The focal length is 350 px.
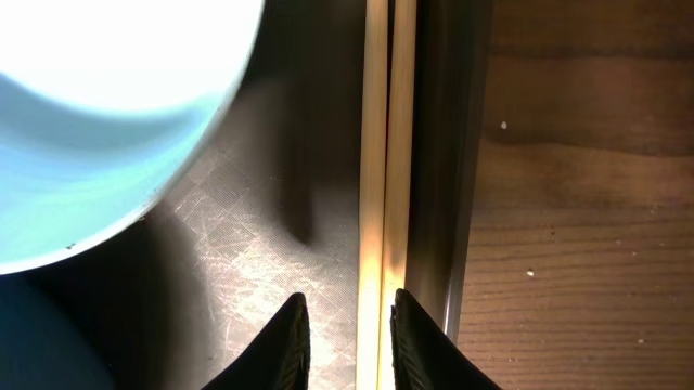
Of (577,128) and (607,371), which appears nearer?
(577,128)

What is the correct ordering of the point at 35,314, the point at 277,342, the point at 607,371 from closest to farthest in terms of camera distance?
the point at 277,342
the point at 35,314
the point at 607,371

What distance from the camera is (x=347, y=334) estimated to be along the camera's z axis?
0.124 meters

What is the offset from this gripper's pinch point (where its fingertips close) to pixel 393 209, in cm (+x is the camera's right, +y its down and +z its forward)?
(1.5, -3.0, 1.3)

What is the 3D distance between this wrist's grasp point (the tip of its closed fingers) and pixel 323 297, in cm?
2.7

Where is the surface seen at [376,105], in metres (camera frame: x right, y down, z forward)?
(0.009, -0.025, 0.101)

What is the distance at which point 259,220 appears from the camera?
113 mm

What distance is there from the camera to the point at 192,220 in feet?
0.368

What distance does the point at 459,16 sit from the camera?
0.101 meters

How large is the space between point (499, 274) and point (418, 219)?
0.123 feet

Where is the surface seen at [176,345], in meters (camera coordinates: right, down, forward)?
(-0.059, 0.054, 0.123)

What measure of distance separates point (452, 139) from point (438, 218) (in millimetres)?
26

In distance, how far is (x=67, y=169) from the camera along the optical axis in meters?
0.092

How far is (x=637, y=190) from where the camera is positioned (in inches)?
4.60

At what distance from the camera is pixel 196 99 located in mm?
102

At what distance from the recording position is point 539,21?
103mm

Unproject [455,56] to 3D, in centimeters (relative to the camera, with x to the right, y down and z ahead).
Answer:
(3.3, -4.0, 10.3)

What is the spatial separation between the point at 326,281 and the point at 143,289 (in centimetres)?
6.2

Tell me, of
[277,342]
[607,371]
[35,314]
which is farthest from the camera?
[607,371]

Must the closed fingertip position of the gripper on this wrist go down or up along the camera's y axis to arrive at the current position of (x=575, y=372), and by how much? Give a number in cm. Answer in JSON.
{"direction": "down", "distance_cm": 3.4}

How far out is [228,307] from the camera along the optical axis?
120 millimetres

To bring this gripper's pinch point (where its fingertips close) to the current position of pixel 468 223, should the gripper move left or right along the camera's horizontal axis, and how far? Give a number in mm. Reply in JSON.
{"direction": "right", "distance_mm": 42}

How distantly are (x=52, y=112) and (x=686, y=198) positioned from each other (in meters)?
0.202

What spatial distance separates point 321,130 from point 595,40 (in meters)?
0.087

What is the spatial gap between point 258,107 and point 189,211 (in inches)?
1.57

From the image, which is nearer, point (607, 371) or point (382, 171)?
point (382, 171)
